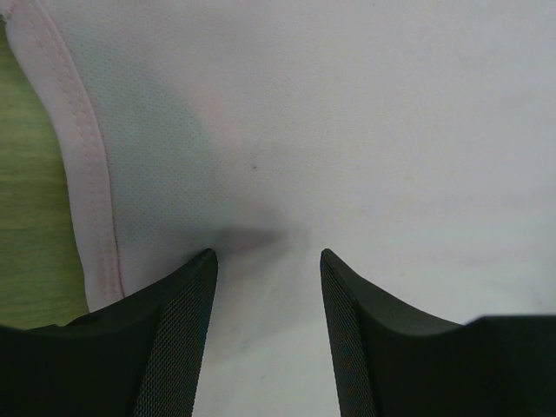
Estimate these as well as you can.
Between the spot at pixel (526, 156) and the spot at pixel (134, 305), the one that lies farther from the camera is the spot at pixel (526, 156).
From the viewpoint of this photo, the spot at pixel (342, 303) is 93 mm away.
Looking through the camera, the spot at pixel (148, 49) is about 121 mm away.
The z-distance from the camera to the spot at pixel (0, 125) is 109 mm.
